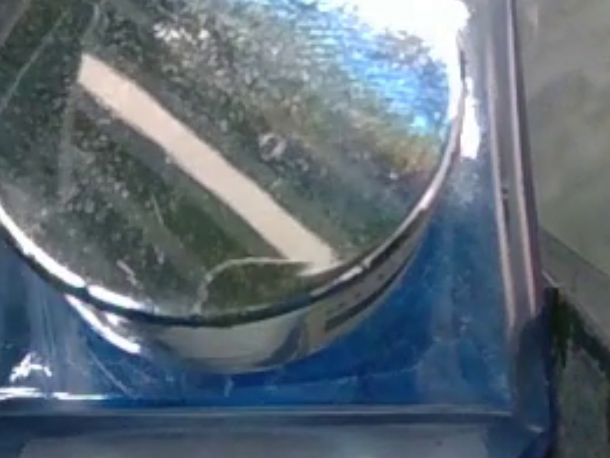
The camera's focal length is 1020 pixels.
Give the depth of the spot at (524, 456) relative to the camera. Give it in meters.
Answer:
0.10
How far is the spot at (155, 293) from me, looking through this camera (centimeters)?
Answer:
8
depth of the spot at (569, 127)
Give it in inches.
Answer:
17
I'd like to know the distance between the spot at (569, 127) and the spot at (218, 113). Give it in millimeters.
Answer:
365
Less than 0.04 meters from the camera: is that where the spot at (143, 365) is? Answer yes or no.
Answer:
No
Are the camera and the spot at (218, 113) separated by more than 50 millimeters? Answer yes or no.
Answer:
Yes
